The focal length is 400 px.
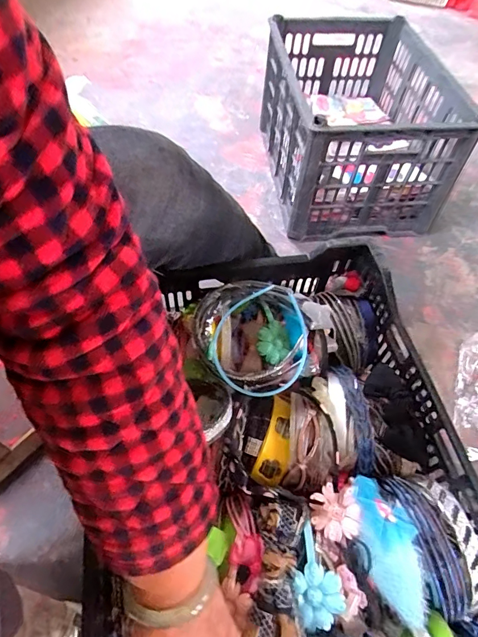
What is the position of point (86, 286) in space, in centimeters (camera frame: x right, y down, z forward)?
(-7.8, -1.6, 20.4)

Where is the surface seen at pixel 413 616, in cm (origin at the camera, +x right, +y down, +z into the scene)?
(16.8, 28.7, 38.5)

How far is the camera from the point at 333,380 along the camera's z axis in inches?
20.73

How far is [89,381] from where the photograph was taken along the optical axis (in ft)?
0.75

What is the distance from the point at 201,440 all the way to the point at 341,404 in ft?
0.84

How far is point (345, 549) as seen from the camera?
0.41 meters

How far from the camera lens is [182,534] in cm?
28.6

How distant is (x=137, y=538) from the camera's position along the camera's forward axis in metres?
0.27

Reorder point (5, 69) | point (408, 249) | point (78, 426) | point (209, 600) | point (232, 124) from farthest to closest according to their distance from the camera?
point (232, 124) → point (408, 249) → point (209, 600) → point (78, 426) → point (5, 69)

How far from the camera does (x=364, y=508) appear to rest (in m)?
0.42

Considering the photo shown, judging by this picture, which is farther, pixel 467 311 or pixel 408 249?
pixel 408 249

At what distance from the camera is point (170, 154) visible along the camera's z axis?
0.38 metres

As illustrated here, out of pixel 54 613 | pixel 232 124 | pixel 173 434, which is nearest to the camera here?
pixel 173 434

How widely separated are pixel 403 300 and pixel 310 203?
27.7 centimetres

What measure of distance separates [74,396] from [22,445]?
466mm

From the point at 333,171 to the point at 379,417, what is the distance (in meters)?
0.57

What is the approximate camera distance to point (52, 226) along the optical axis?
7.17 inches

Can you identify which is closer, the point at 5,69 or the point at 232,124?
the point at 5,69

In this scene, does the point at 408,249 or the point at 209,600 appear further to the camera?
the point at 408,249

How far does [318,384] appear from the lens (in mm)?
504

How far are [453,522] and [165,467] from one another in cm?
33.4

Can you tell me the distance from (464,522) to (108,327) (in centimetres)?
42.0

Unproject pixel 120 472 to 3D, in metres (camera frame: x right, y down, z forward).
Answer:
(-0.075, 0.098, 0.254)
